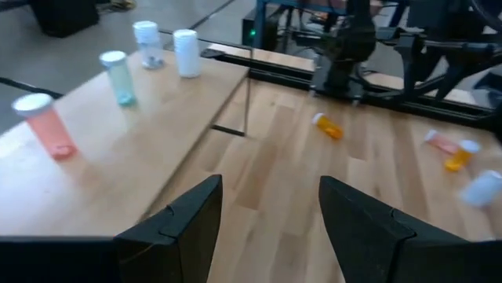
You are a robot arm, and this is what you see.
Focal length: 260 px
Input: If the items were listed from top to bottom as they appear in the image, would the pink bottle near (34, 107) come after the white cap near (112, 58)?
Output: Yes
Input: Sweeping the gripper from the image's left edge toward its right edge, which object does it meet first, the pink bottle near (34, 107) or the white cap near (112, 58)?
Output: The pink bottle
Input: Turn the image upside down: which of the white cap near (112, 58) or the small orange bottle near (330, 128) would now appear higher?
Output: The small orange bottle
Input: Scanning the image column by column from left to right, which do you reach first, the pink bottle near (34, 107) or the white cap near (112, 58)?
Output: The pink bottle
